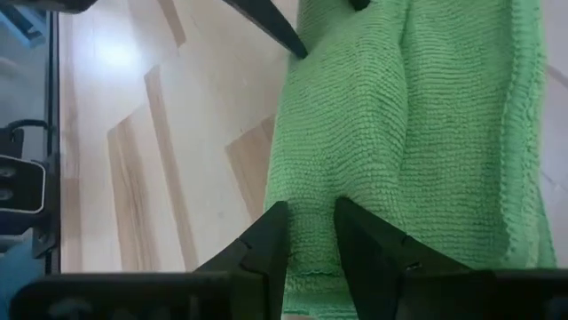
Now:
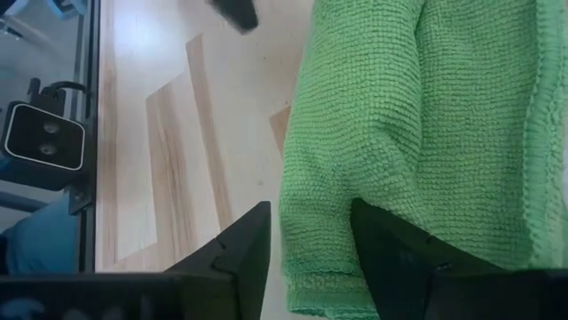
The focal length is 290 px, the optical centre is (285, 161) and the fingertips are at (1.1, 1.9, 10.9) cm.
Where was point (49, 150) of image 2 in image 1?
[5, 195]
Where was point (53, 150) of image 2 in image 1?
[10, 195]
